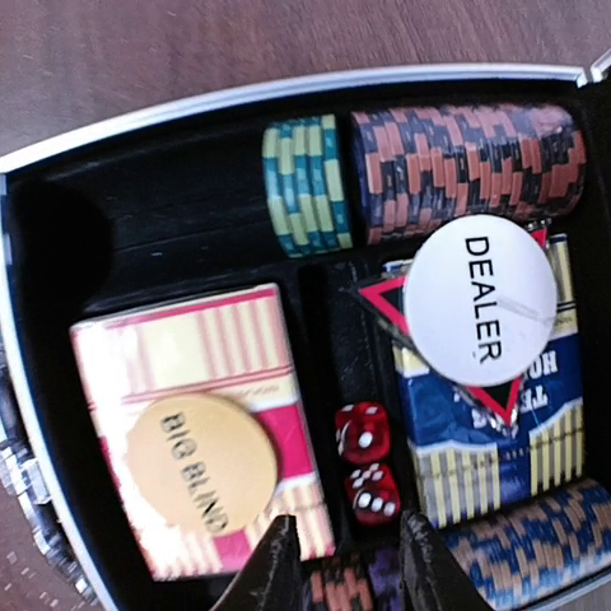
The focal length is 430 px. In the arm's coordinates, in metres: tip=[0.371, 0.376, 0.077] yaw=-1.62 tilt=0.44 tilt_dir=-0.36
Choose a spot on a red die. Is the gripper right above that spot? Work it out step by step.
Red die: at (362, 425)
Going straight down, the gripper lands at: (333, 471)
Error right in the picture: about 0.010 m
Error up in the picture: about 0.015 m
Picture right, in the arm's axes = (cos(yaw), sin(yaw)) = (cos(-1.62), sin(-1.62)) = (-0.049, -0.999)
Picture up, in the arm's axes = (-sin(yaw), cos(yaw)) = (0.999, -0.049)
Move = error right * picture right + error up * picture up = 0.010 * (-0.049, -0.999) + 0.015 * (0.999, -0.049) = (0.014, -0.011) m
Target = tip + move = (0.371, 0.376) + (0.014, -0.011) = (0.385, 0.365) m
Distance to move = sqrt(0.014^2 + (-0.011)^2) = 0.018 m
Lined up (within 0.02 m)? 0.018 < 0.02, so yes
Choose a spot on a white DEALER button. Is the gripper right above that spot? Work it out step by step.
White DEALER button: at (481, 285)
Going straight down, the gripper lands at: (333, 471)
Error right in the picture: about 0.039 m
Error up in the picture: about 0.059 m
Picture right, in the arm's axes = (cos(yaw), sin(yaw)) = (cos(-1.62), sin(-1.62)) = (-0.049, -0.999)
Picture up, in the arm's axes = (-sin(yaw), cos(yaw)) = (0.999, -0.049)
Move = error right * picture right + error up * picture up = 0.039 * (-0.049, -0.999) + 0.059 * (0.999, -0.049) = (0.057, -0.042) m
Target = tip + move = (0.371, 0.376) + (0.057, -0.042) = (0.428, 0.334) m
Distance to move = sqrt(0.057^2 + (-0.042)^2) = 0.071 m
Lined up (within 0.02 m)? 0.071 >= 0.02, so no
